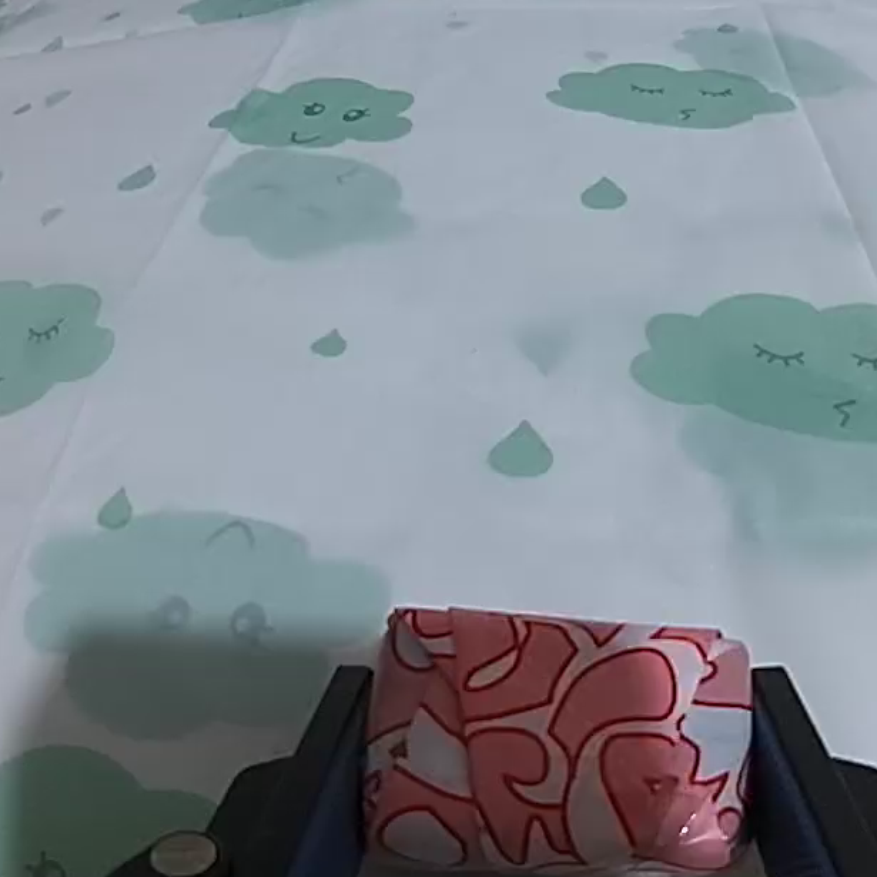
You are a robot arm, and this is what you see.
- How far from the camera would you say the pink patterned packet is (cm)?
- Approximately 10.1 cm.
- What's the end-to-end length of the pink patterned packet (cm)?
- Roughly 4.6 cm.
